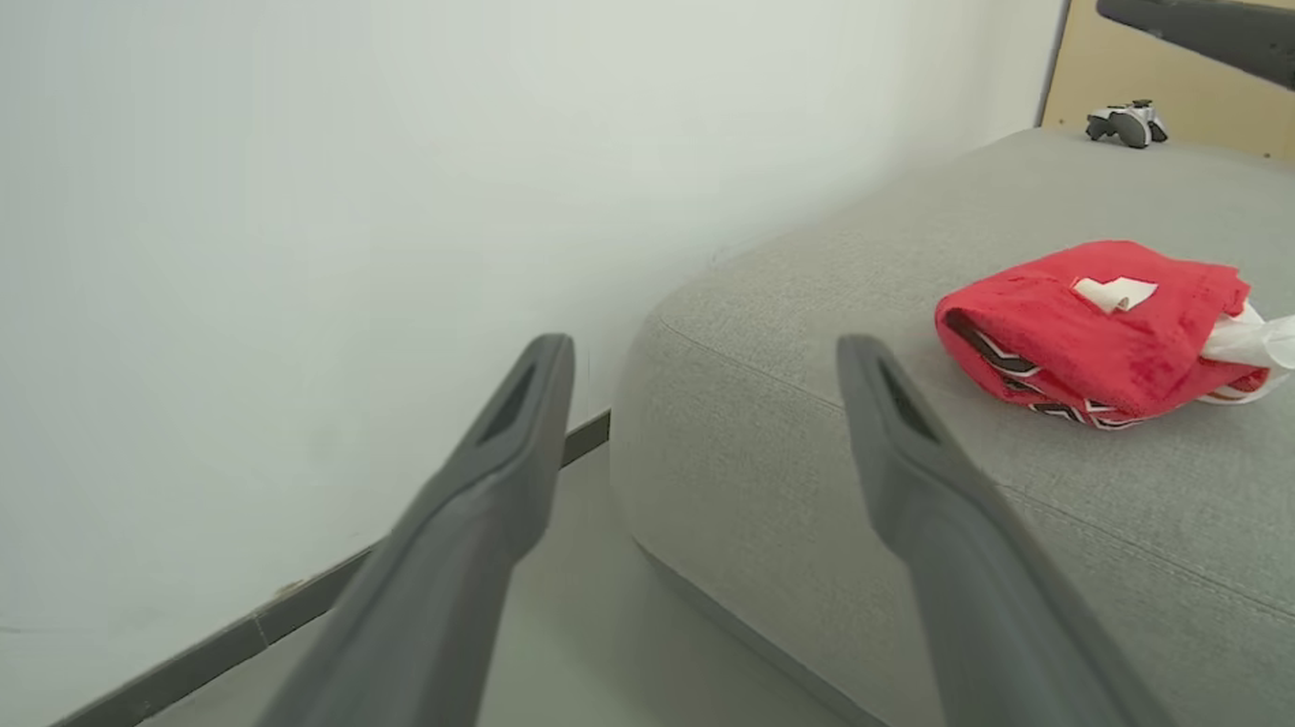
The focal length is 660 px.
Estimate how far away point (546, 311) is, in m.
0.80
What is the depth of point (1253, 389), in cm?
38.1
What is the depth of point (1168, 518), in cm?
36.1
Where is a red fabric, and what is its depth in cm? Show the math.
Pixel: (1104, 368)
Edges: (969, 373), (1246, 294)
Size in pixels = √((1246 − 969)² + (373 − 294)²) = 288 px
True size ≈ 17.2 cm
Depth = focal length × true size / size in pixels = 660 × 17.2 / 288 = 39.4 cm
